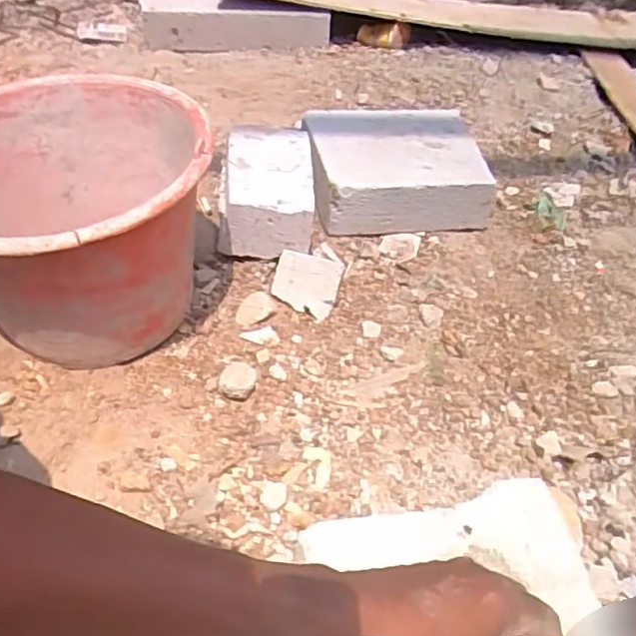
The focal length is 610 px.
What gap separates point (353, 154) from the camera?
2.569ft

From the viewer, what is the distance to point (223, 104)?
41.16 inches

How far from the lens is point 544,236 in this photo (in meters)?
0.808

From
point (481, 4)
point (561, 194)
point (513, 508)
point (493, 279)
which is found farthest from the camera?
point (481, 4)

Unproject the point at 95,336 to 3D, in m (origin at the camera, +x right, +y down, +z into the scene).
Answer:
(-0.207, 0.018, 0.558)

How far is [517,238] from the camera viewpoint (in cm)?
80.7

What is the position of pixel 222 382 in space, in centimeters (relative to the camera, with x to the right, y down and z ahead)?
(-9.5, 6.4, 60.0)

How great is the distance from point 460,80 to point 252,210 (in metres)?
0.570

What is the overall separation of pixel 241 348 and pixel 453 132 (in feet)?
1.433

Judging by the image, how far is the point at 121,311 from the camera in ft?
1.798

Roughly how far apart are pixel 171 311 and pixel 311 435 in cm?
18.7

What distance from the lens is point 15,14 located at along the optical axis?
1.264 m

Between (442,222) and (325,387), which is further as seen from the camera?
(442,222)

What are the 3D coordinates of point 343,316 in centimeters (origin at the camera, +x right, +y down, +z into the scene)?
(2.9, -0.2, 69.0)

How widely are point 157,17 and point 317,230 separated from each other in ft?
2.126

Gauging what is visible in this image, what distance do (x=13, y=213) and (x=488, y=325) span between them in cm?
54.1

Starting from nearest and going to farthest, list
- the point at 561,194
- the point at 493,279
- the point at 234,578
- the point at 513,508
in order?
the point at 234,578 → the point at 513,508 → the point at 493,279 → the point at 561,194

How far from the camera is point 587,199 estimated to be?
859 millimetres

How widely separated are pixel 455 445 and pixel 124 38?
3.436 ft

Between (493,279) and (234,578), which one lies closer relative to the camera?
(234,578)

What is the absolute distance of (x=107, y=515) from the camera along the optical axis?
0.307 metres

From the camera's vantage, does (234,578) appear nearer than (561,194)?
Yes

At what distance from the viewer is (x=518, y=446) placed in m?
0.583
